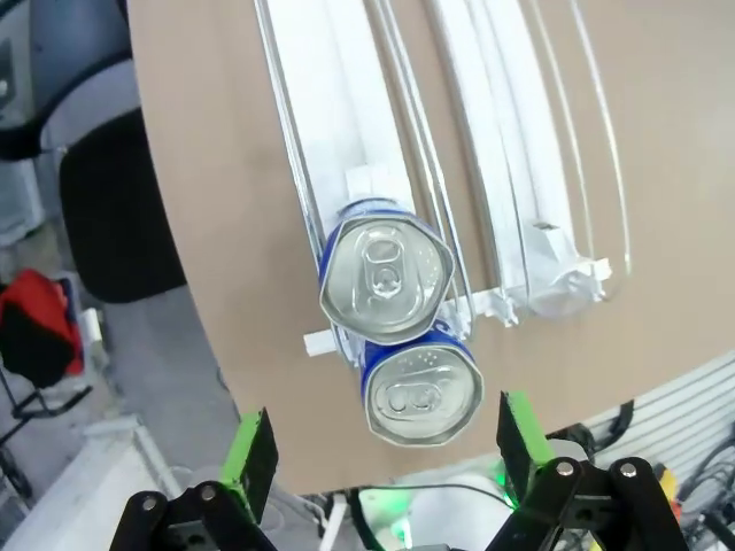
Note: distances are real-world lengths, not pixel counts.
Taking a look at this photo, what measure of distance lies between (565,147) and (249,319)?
27.6cm

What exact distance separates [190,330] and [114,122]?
757mm

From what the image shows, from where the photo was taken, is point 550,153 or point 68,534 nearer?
point 550,153

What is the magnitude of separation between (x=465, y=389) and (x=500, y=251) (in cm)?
15.0

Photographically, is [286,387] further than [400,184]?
Yes

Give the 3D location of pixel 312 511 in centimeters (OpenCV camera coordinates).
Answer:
(-24.6, 83.8, 146.3)

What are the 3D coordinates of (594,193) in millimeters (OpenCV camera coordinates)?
(174, -82, 293)

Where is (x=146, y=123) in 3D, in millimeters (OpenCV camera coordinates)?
(-172, -130, 260)

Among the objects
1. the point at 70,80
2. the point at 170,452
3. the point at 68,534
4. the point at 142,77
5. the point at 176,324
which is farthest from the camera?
the point at 170,452

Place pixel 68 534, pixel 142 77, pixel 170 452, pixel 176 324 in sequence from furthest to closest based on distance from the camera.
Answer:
pixel 170 452 > pixel 176 324 > pixel 68 534 > pixel 142 77

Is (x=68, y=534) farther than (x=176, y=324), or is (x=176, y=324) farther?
(x=176, y=324)

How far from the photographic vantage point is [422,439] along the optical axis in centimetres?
17.8

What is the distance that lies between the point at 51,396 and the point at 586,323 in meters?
1.65

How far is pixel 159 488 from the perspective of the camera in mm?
1386

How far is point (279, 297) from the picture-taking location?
11.88 inches

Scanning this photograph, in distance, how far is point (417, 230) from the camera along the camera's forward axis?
153 mm

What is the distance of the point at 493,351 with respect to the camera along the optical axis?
1.064 ft

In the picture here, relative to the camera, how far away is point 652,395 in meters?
0.52

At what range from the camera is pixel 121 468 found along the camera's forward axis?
122.2 cm

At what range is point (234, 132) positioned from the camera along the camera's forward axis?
26.8cm

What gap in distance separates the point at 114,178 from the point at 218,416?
93.4 centimetres

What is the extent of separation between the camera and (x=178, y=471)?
1427 millimetres

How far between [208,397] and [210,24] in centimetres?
132.0
